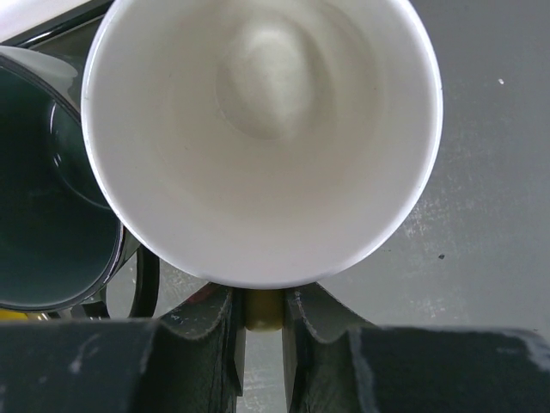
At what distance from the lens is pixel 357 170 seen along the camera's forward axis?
10.4 centimetres

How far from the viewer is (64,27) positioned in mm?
162

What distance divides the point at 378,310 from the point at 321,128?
0.452ft

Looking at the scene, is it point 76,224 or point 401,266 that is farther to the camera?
point 401,266

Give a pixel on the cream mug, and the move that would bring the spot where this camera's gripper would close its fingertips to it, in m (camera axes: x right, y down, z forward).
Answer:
[262, 129], offset (-0.002, -0.055, 0.000)

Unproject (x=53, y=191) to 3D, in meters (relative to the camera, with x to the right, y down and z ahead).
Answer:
(-0.119, -0.010, 0.179)

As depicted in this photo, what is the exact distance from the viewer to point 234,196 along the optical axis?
11.4 cm

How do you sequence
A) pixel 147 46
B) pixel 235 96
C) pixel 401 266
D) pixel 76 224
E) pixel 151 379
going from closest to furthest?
pixel 151 379, pixel 147 46, pixel 235 96, pixel 76 224, pixel 401 266

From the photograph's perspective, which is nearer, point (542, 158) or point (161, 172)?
point (161, 172)

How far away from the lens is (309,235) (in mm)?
99

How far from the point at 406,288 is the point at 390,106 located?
14.9cm

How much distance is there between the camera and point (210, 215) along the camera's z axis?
0.341ft

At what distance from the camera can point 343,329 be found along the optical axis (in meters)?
0.07

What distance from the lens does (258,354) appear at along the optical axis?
0.24m

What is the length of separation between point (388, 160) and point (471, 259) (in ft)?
0.47

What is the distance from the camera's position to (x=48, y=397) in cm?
2.9

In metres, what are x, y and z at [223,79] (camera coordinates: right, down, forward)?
(-0.021, -0.055, 0.141)

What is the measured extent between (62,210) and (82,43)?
86 mm
